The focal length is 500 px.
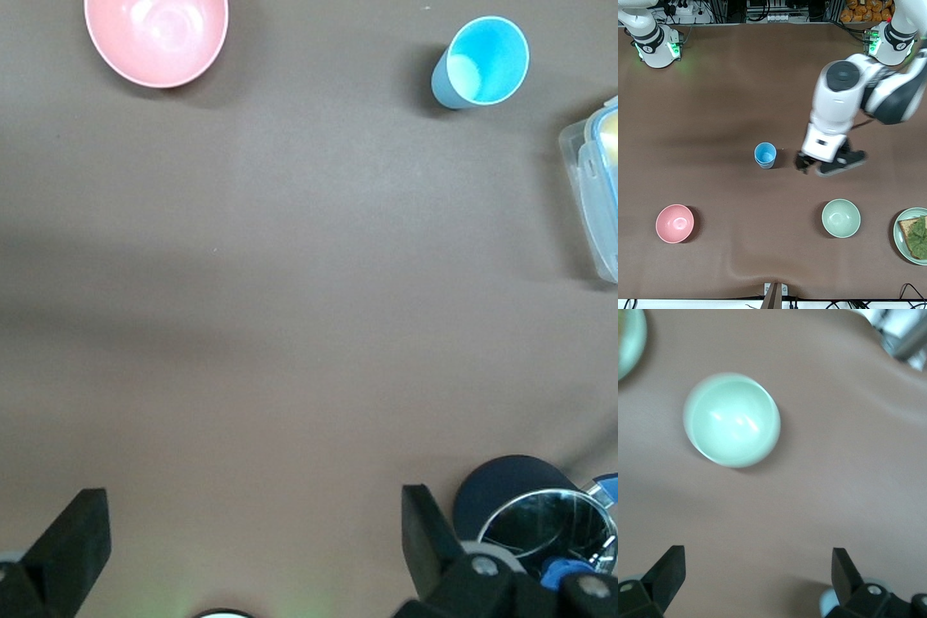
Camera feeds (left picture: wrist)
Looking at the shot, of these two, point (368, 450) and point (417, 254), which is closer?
point (417, 254)

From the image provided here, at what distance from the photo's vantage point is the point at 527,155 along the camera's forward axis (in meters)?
0.565

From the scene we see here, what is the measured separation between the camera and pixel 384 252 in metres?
0.579

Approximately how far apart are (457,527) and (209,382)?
0.363 m

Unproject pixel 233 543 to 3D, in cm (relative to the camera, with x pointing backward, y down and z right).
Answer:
(-64.8, 30.9, -9.9)

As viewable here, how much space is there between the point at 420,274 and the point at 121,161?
36.0cm

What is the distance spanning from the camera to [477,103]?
488mm

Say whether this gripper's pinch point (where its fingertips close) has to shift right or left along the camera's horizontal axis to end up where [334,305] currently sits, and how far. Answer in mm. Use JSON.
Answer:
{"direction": "right", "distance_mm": 46}

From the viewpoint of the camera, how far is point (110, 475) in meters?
0.617

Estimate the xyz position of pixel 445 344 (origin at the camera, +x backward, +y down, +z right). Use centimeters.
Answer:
(-60.7, 4.3, 16.5)

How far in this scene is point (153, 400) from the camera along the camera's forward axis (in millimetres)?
600

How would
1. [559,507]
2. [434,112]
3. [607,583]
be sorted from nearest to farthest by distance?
[607,583] < [434,112] < [559,507]

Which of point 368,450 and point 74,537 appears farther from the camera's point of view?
point 368,450

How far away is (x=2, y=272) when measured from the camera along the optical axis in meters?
0.555

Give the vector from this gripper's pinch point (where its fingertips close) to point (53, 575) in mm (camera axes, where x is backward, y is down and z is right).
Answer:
(50, 2, -42)

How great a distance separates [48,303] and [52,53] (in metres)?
0.270

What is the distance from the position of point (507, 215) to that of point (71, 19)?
0.518 m

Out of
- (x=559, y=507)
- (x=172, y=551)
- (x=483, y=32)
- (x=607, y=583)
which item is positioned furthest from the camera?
(x=172, y=551)

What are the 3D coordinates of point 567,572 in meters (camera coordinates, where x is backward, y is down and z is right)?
(-0.554, 0.290, 0.284)

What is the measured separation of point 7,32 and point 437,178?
0.483 m

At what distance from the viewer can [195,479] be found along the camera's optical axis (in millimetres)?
626

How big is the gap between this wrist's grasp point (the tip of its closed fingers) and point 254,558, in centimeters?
56.4

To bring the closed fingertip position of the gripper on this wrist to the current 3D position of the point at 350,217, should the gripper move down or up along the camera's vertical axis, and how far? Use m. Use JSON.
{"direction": "up", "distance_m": 0.165}

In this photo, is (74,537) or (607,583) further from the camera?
(74,537)

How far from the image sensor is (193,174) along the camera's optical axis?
0.546 metres

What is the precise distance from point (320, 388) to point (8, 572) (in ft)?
1.685

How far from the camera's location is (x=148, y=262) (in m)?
0.564
